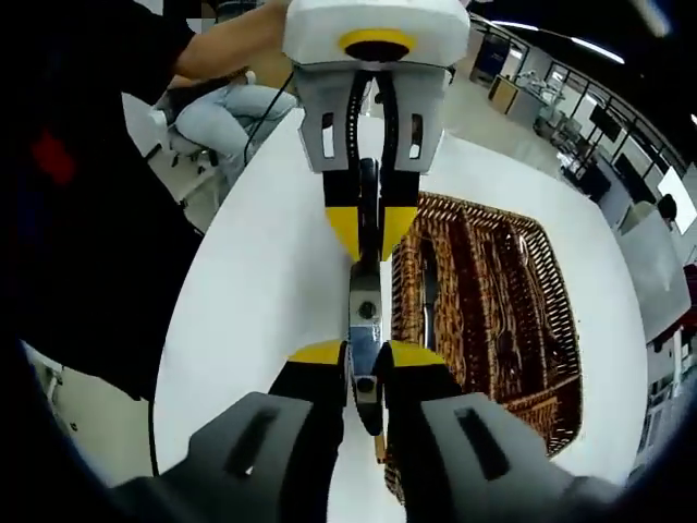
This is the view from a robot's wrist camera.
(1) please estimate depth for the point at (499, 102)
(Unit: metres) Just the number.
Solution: 3.38
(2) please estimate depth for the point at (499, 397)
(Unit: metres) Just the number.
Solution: 0.18
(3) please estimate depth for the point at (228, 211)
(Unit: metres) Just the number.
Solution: 0.28
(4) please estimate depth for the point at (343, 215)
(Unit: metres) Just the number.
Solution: 0.13
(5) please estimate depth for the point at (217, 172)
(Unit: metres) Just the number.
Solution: 1.33
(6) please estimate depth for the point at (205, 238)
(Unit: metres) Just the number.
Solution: 0.25
